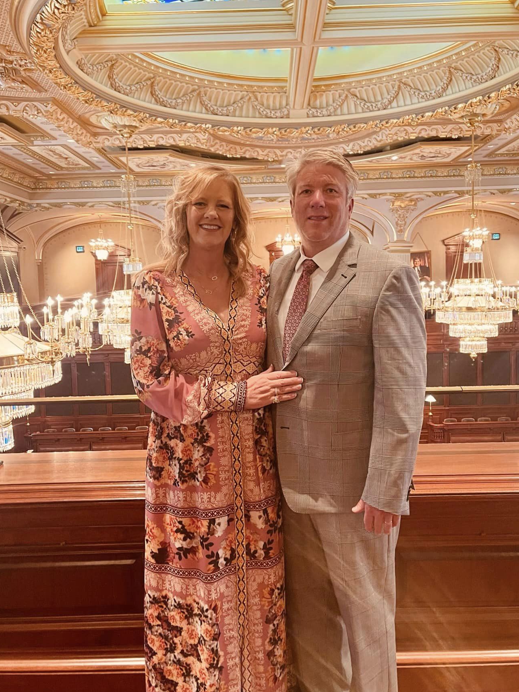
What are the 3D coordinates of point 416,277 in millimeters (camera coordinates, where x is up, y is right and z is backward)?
(203, 460, -1451)

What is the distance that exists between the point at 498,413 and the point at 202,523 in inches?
435

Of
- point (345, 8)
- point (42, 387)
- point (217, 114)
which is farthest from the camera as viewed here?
point (217, 114)

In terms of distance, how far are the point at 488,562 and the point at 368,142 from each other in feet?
20.3

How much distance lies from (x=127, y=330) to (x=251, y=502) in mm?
4480

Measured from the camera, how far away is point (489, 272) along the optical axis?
13.3 meters

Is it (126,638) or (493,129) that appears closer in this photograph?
(126,638)

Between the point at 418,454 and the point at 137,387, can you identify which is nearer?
the point at 137,387

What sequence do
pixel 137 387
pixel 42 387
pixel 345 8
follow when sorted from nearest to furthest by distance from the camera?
pixel 137 387 < pixel 42 387 < pixel 345 8

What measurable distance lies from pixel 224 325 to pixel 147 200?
898cm

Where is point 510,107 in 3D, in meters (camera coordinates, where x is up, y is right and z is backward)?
(2.72, 2.87, -5.52)

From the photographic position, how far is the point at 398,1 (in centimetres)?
379

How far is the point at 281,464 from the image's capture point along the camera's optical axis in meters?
1.54

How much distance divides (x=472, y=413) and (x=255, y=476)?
1109 cm

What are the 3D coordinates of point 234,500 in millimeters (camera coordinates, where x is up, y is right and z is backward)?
(-478, -78, -1575)

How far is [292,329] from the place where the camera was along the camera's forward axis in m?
1.51

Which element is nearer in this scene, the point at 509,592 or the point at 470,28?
the point at 509,592

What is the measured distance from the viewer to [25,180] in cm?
922

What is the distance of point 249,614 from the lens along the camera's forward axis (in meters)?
1.64

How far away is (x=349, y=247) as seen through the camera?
4.95ft

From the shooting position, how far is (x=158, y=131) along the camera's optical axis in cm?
634

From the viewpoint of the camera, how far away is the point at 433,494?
196 cm

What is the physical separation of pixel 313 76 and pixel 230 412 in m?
4.60
